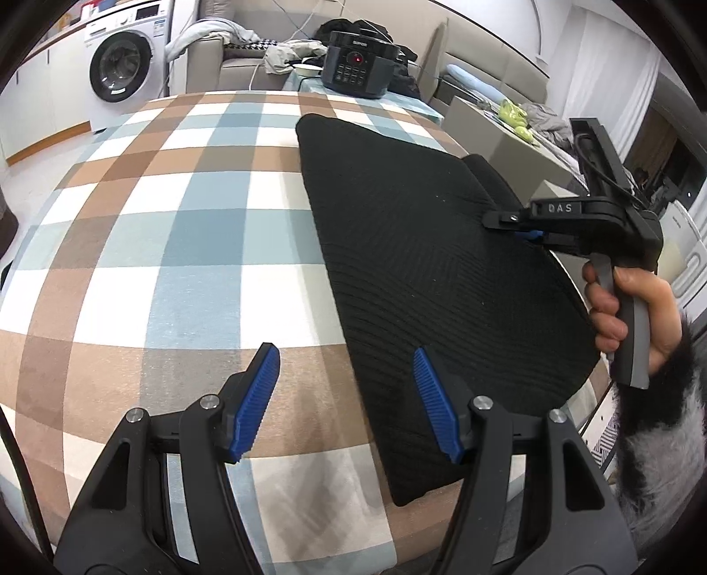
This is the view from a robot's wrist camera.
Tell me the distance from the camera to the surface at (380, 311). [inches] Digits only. 6.3
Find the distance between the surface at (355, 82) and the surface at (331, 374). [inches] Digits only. 37.6
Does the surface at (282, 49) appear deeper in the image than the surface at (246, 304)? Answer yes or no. yes
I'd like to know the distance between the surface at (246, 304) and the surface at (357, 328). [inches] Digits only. 3.0
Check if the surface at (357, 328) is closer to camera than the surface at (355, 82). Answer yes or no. yes
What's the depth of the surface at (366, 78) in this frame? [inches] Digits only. 29.6
